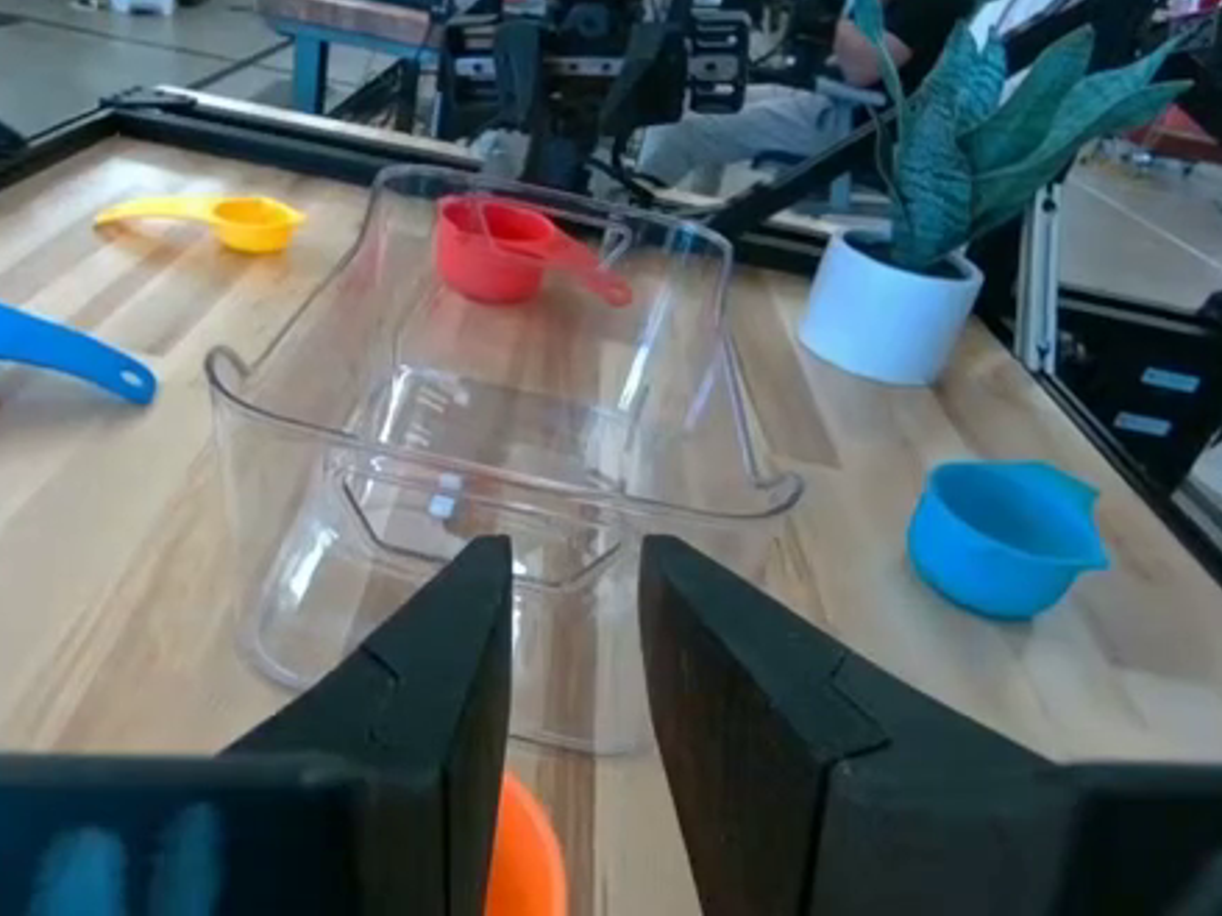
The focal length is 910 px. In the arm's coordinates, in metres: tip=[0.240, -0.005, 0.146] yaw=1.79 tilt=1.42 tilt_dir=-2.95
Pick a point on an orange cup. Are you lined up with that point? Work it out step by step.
Orange cup: at (527, 856)
Where the gripper would land if it went straight down: below the picture
Gap right in the picture ≈ 0.014 m
Gap up in the picture ≈ 0.047 m
Picture right, in the arm's axes = (cos(yaw), sin(yaw)) = (cos(1.79), sin(1.79)) = (-0.217, 0.976)
Picture up, in the arm's axes = (-sin(yaw), cos(yaw)) = (-0.976, -0.217)
Move = gap right · picture right + gap up · picture up = 0.014 · (-0.217, 0.976) + 0.047 · (-0.976, -0.217) = (-0.049, 0.003) m
Goal = tip + move = (0.240, -0.005) + (-0.049, 0.003) = (0.191, -0.002) m
Length of the move = √((-0.049)² + 0.003²) = 0.049 m
Lined up (within 0.02 m)? 0.049 ≥ 0.02, so no
